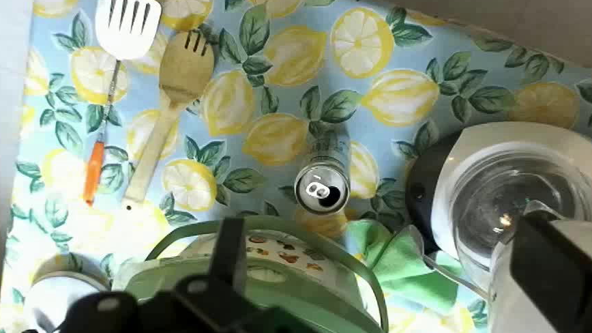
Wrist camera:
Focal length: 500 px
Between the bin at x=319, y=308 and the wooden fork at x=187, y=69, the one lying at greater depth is the wooden fork.
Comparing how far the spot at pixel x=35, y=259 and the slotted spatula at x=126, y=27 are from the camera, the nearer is the slotted spatula at x=126, y=27.
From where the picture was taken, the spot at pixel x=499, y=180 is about 56.2 cm away.
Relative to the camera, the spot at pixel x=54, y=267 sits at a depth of 75.3 cm.
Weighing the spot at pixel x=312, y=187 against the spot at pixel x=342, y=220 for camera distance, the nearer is the spot at pixel x=312, y=187.
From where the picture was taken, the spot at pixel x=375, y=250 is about 64.2 cm away.
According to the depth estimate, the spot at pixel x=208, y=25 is 60.5 cm from the camera.
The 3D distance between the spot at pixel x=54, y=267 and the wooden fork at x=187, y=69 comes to 38.3 cm.
